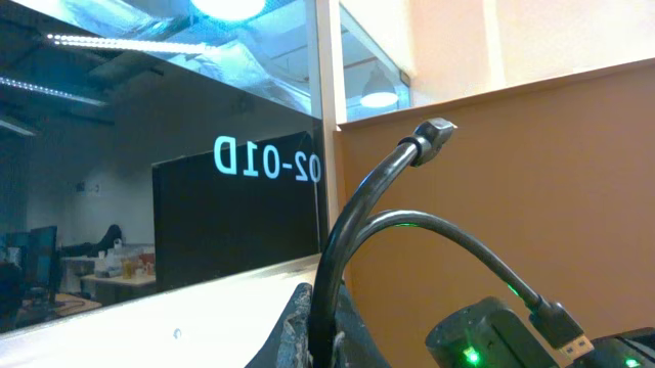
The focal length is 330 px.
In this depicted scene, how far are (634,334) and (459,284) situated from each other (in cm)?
63.3

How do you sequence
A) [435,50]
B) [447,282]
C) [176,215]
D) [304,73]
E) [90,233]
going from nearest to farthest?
1. [90,233]
2. [176,215]
3. [447,282]
4. [304,73]
5. [435,50]

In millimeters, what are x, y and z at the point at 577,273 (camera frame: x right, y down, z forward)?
(549, 196, 724)

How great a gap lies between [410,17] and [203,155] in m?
1.92

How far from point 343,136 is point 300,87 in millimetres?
201

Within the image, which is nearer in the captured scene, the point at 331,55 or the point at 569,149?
the point at 569,149

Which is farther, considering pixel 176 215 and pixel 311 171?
pixel 311 171

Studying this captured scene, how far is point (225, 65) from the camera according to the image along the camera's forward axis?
759mm

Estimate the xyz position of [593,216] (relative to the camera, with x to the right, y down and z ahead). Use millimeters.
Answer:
(573, 69, 711)

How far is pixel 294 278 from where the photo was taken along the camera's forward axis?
0.83 metres

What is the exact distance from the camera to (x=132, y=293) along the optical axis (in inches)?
20.92

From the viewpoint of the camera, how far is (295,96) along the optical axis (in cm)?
98.6

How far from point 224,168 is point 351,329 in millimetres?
701

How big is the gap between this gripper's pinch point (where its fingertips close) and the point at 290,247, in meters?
0.82

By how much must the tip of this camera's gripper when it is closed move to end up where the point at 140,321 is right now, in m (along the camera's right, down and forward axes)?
(-0.287, 0.177, 0.410)

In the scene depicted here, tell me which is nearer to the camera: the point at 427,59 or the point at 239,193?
the point at 239,193

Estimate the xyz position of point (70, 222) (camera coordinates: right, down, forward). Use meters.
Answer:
(-0.369, 0.054, 0.470)

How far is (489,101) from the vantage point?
813 millimetres

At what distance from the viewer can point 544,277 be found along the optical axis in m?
0.76

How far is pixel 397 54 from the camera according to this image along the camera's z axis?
1.77m

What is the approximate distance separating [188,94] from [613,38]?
6.596 feet

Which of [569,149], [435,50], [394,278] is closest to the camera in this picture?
[569,149]

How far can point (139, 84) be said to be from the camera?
22.78 inches

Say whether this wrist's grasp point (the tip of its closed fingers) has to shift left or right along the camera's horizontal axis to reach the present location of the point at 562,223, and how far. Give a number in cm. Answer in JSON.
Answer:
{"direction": "right", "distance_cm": 52.8}

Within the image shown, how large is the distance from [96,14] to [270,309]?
2.112 ft

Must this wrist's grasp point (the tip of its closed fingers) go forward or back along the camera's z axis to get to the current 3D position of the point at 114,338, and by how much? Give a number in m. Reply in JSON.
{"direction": "forward", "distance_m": 0.374}

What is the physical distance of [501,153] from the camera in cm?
80.2
